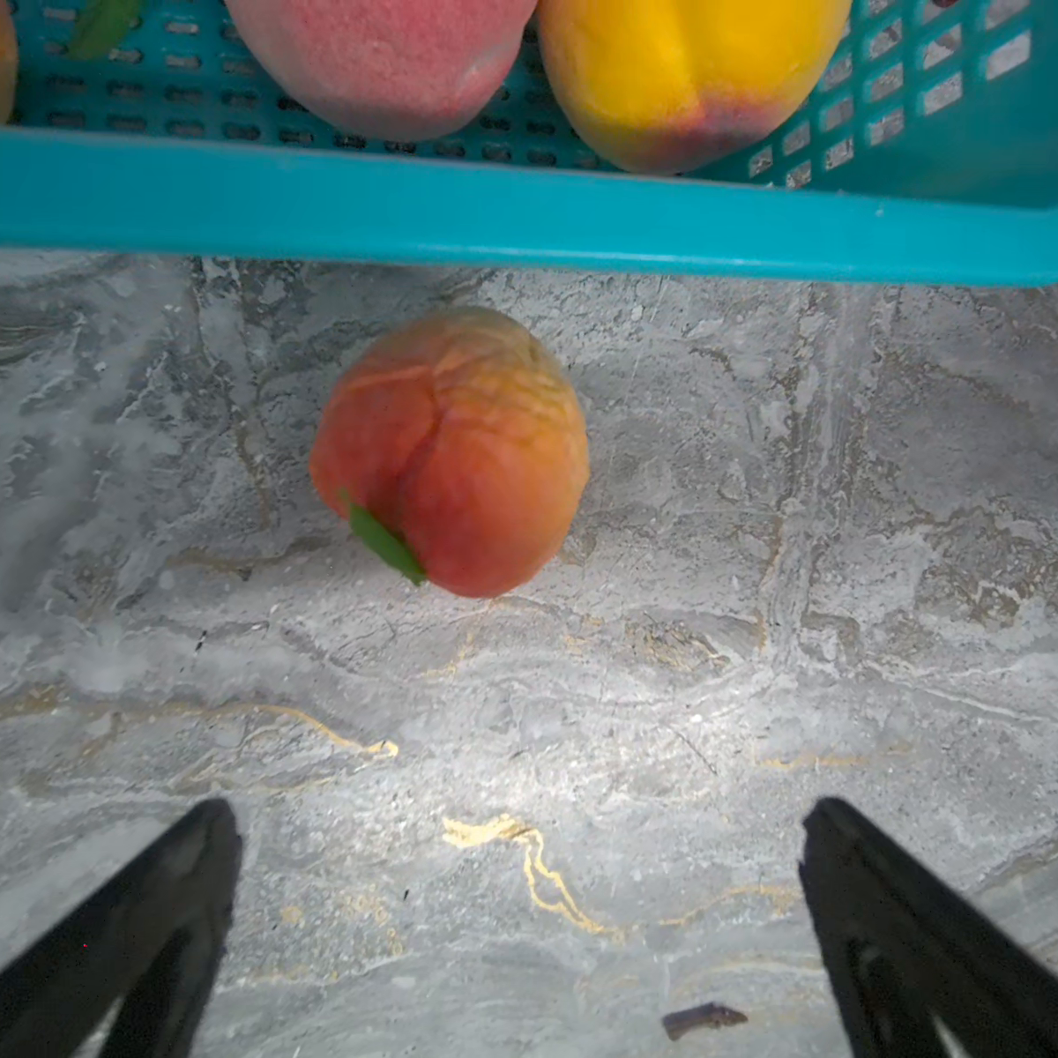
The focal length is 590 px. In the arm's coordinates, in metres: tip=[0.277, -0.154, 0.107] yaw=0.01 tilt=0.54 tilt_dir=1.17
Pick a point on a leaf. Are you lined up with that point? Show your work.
Leaf: at (383, 541)
Going straight down, the gripper lands at: (456, 676)
Error right in the picture: about -0.023 m
Error up in the picture: about 0.043 m
Picture right, in the arm's axes = (cos(yaw), sin(yaw)) = (cos(0.01), sin(0.01)) = (1.000, 0.010)
Picture up, in the arm's axes = (-sin(yaw), cos(yaw)) = (-0.010, 1.000)
Move = error right * picture right + error up * picture up = -0.023 * (1.000, 0.010) + 0.043 * (-0.010, 1.000) = (-0.023, 0.043) m
Target = tip + move = (0.277, -0.154) + (-0.023, 0.043) = (0.254, -0.111) m
Distance to move = sqrt((-0.023)^2 + 0.043^2) = 0.049 m
Lined up (within 0.02 m)? 0.049 >= 0.02, so no
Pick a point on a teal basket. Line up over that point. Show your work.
Teal basket: at (964, 160)
Going straight down, the gripper lands at: (456, 676)
Error right in the picture: about 0.107 m
Error up in the picture: about 0.124 m
Picture right, in the arm's axes = (cos(yaw), sin(yaw)) = (cos(0.01), sin(0.01)) = (1.000, 0.010)
Picture up, in the arm's axes = (-sin(yaw), cos(yaw)) = (-0.010, 1.000)
Move = error right * picture right + error up * picture up = 0.107 * (1.000, 0.010) + 0.124 * (-0.010, 1.000) = (0.106, 0.125) m
Target = tip + move = (0.277, -0.154) + (0.106, 0.125) = (0.383, -0.029) m
Distance to move = sqrt(0.106^2 + 0.125^2) = 0.164 m
Lined up already (within 0.02 m)? 0.164 >= 0.02, so no
